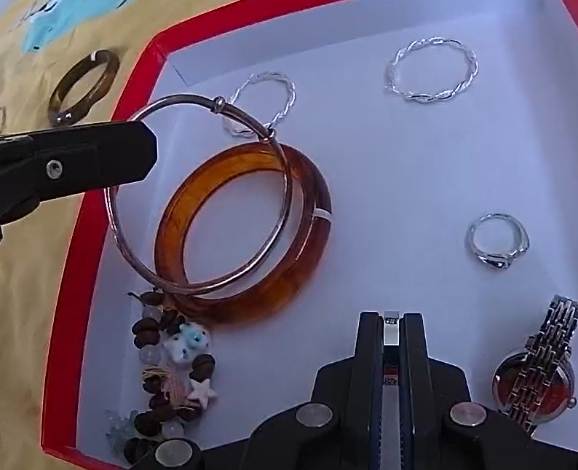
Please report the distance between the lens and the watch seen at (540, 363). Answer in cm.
9.7 centimetres
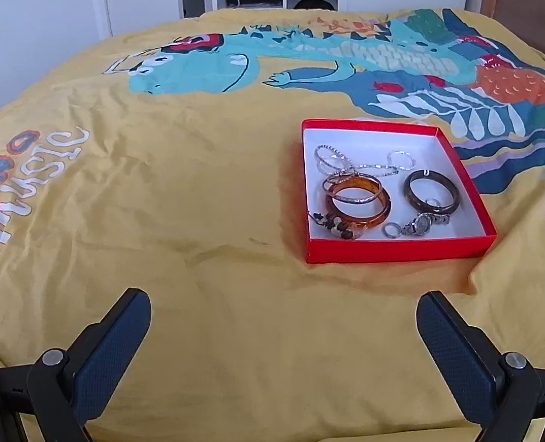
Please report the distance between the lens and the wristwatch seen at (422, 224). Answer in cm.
32.1 centimetres
